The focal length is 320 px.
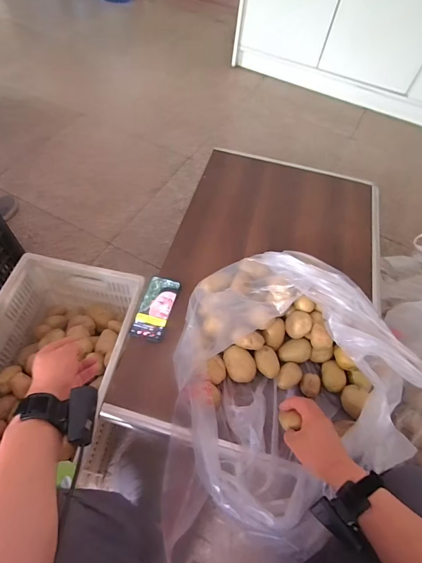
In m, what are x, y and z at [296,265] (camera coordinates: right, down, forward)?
(0.185, -0.033, 0.715)

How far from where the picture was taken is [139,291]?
2.493 ft

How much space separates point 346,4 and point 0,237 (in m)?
1.933

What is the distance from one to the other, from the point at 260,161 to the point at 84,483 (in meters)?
1.001

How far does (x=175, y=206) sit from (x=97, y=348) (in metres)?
0.826

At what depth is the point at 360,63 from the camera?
181.9 cm

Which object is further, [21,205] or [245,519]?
[21,205]

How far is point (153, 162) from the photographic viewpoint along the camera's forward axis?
1.379m

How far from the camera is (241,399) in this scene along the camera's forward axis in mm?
621

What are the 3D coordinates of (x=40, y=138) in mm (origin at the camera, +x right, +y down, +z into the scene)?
(-834, -694, 1574)

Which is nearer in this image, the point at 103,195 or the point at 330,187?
the point at 330,187

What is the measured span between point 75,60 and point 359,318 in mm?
2422

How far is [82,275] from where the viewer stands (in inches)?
31.21

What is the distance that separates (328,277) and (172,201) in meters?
0.908

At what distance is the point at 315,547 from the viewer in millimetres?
450

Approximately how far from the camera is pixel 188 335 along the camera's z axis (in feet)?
2.077

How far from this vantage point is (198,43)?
2234 mm

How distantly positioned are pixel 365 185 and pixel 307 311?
613 millimetres

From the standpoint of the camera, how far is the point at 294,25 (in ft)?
6.116

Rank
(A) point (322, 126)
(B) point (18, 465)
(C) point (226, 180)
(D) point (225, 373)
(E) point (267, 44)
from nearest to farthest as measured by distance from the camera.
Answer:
(B) point (18, 465)
(D) point (225, 373)
(C) point (226, 180)
(A) point (322, 126)
(E) point (267, 44)

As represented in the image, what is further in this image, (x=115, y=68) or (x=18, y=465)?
(x=115, y=68)

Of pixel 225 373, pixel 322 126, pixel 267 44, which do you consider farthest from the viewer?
pixel 267 44

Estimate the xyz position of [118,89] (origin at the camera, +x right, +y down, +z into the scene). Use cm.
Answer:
(-53.5, -110.0, 189.8)
